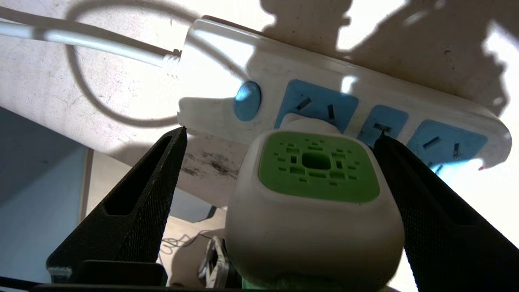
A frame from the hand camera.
> With pixel columns counted from the left edge, is the power strip's column minus the centre column negative or positive?
positive
> To pass between the power strip and the round blue switch without going around either, which side of the power strip should the fingers skim past, right or left?
left
